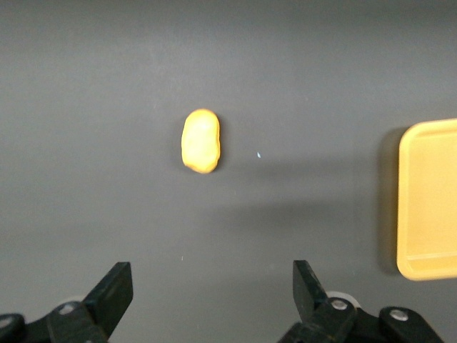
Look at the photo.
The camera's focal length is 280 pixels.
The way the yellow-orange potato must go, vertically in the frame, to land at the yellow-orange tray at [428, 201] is down.
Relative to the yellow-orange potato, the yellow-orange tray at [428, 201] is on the right in the image.
